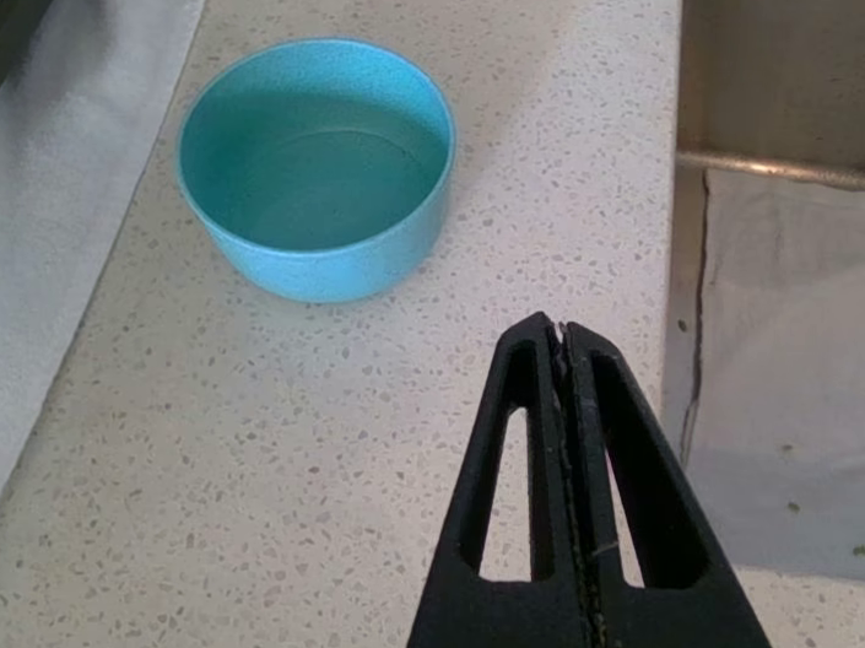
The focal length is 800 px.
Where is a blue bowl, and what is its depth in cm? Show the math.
Location: (313, 154)
Edges: (292, 298), (332, 40)
Size in pixels = sqrt((332 - 292)**2 + (298 - 40)**2) = 261 px
Physical size ~ 10.5 cm
Distance from the camera = focal length * physical size / size in pixels = 800 * 10.5 / 261 = 32.2 cm
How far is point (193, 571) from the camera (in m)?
0.30
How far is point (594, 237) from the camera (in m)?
0.36
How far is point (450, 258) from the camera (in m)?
0.35
